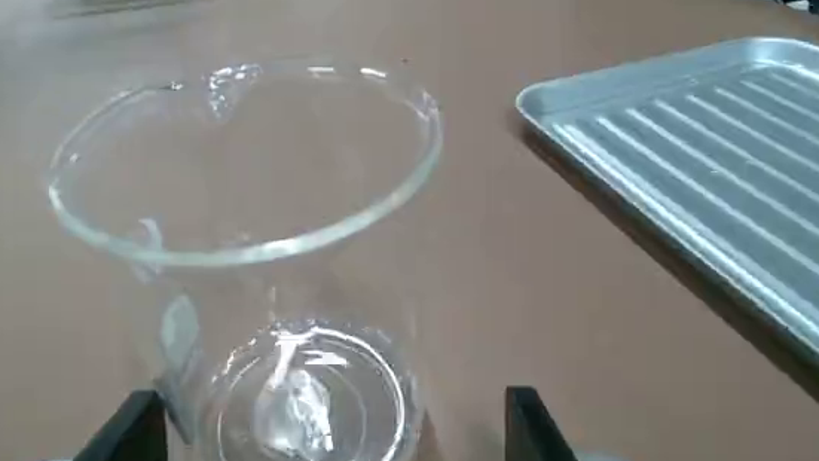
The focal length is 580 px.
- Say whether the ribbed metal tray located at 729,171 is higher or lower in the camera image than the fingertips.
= higher
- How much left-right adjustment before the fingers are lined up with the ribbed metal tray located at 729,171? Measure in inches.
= 6.7 right
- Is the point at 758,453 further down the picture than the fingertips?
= yes
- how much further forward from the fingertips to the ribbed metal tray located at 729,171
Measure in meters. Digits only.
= 0.112
